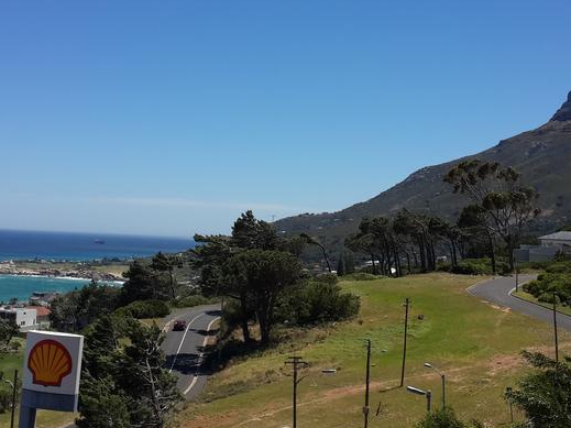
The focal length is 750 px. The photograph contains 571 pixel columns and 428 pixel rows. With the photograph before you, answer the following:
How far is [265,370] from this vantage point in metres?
56.6

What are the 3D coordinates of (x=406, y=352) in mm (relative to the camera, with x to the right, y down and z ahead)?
(9099, 10372, 56233)

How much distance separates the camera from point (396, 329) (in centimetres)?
6183

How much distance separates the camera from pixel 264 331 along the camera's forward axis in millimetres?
65581

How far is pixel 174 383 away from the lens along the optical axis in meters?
36.5

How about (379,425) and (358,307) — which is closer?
(379,425)

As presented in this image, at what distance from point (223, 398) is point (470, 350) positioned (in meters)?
17.5

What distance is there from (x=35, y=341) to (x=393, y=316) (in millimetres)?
55766

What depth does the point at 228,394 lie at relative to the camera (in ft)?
174

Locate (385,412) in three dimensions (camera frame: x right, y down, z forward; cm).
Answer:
(590, 1161, 4417)

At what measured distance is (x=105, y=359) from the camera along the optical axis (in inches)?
1407

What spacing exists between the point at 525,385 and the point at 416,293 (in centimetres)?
5191

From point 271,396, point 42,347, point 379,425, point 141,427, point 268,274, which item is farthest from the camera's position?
point 268,274

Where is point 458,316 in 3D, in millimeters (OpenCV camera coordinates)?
(14002, 8257, 60510)

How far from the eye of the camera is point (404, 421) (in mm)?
42124

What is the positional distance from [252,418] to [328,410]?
4664 mm

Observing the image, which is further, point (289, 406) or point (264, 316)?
point (264, 316)

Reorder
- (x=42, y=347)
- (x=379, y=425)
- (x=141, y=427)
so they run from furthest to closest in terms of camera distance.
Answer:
1. (x=379, y=425)
2. (x=141, y=427)
3. (x=42, y=347)

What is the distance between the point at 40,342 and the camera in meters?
12.1

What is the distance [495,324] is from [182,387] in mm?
24245

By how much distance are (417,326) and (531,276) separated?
24.0 m

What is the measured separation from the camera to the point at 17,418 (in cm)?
5424

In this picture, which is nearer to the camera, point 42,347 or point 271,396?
point 42,347
